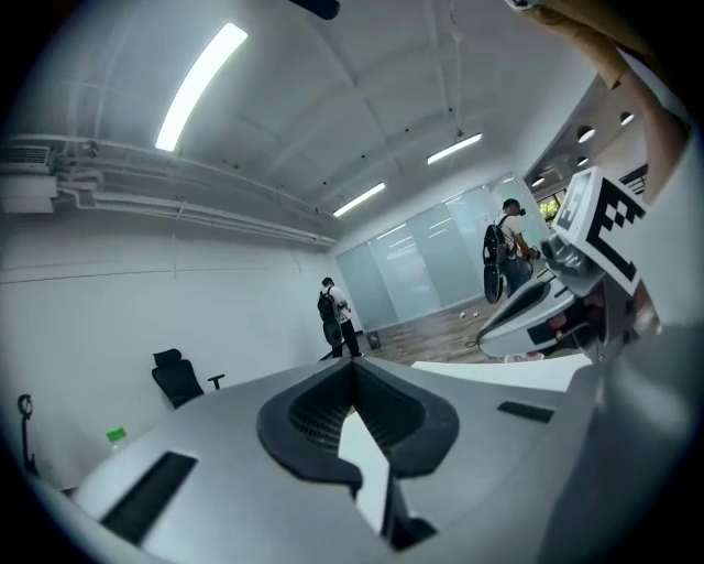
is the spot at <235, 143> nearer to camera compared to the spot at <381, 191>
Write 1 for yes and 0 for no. 1
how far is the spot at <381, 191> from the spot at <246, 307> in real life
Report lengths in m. 4.18
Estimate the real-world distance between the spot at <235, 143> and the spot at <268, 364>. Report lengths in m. 3.49
